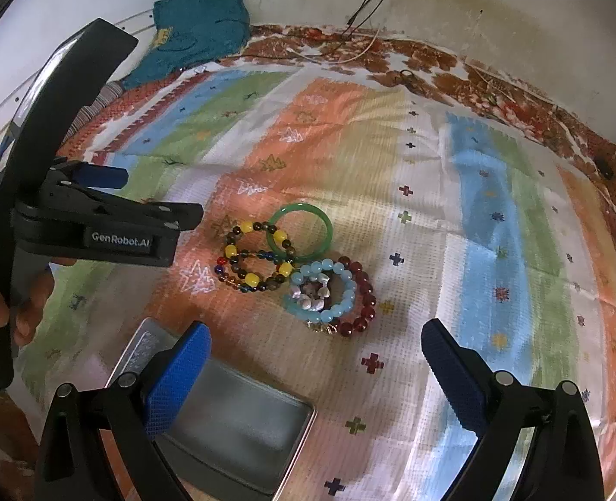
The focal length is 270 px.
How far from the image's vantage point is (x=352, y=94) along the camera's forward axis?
48.1cm

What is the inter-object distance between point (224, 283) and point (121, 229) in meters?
0.176

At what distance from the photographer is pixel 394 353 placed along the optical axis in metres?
0.217

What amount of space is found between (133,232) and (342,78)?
2.014ft

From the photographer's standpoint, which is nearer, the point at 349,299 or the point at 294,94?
the point at 349,299

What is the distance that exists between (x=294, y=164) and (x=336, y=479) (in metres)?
0.366

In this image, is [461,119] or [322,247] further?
[461,119]

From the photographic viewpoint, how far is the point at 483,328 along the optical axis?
23.0cm

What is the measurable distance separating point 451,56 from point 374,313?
2.833ft

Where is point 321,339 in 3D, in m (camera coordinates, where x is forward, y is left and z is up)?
(0.232, -0.012, -0.081)

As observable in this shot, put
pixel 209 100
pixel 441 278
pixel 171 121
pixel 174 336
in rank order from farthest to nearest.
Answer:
pixel 209 100 → pixel 171 121 → pixel 441 278 → pixel 174 336

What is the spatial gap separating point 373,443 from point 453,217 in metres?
0.278

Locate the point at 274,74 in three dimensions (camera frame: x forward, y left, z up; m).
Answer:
(0.538, 0.087, 0.424)

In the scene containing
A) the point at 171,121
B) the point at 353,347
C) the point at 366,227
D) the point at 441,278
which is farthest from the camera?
the point at 171,121

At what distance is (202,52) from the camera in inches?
24.43

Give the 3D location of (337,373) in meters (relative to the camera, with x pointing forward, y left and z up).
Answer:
(0.212, -0.025, -0.107)

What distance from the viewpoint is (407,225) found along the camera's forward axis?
29.4 cm

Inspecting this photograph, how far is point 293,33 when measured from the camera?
0.689 m

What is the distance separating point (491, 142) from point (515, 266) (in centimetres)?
32.3

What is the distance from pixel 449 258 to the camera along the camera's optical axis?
26.8 cm

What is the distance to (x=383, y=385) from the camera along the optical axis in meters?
0.199

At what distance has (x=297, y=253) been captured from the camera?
11.13 inches
